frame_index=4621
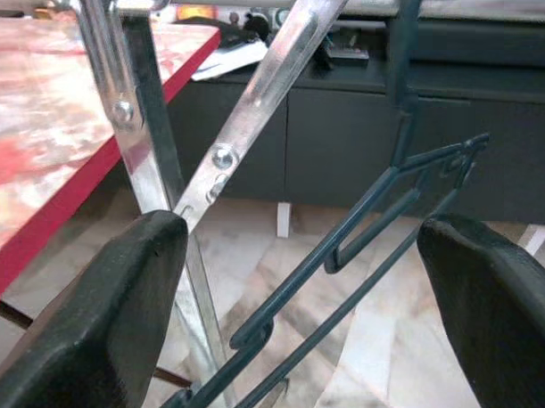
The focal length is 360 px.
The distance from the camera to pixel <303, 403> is 76.9 cm.
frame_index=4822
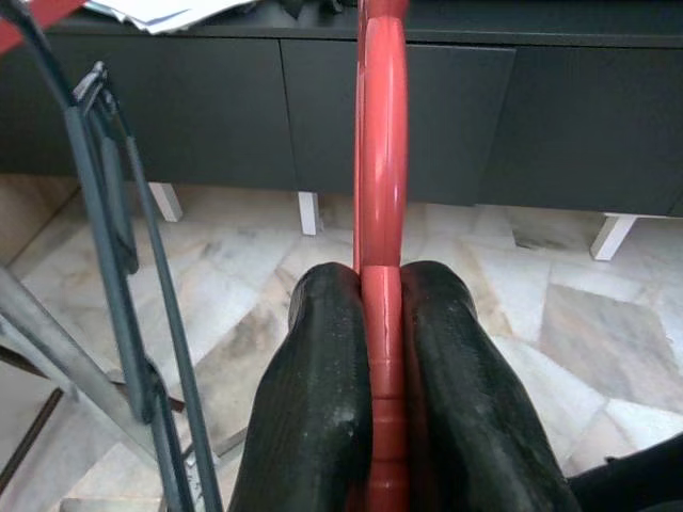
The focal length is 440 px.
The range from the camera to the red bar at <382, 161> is 8.8 cm.
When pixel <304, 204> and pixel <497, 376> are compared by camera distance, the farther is pixel <304, 204>.
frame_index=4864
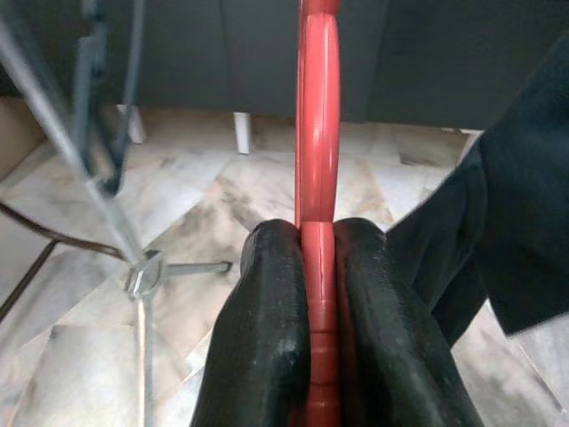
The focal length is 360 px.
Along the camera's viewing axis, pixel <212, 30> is 85.5 cm out.
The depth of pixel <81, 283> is 89.6 cm.
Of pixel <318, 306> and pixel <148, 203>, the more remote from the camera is pixel <148, 203>.
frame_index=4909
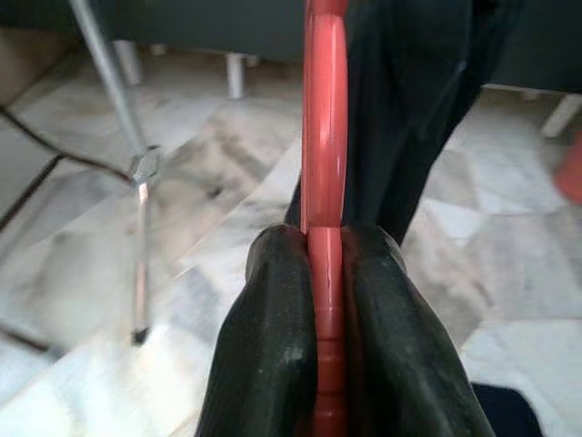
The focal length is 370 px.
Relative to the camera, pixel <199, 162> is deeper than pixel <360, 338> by 104.8 cm.
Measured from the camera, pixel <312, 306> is 6.4 cm away.
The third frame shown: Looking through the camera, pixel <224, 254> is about 94.6 cm away.
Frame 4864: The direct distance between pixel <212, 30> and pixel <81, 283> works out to 69.2 cm.
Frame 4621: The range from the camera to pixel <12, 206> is 20.9 cm.
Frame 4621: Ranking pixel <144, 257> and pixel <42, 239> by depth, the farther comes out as pixel <42, 239>.
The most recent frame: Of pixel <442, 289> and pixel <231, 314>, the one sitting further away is pixel <442, 289>.
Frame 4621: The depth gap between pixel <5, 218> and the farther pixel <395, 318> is 70.8 cm.
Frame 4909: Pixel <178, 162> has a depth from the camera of 110.5 cm.
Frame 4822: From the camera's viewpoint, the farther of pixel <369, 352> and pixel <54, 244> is pixel <54, 244>.
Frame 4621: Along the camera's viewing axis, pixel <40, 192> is 21.9 cm out.
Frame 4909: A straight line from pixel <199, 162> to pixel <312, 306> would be 110.0 cm long.
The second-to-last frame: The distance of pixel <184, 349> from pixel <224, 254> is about 25.3 cm.
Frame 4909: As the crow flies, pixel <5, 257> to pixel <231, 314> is 106.6 cm.
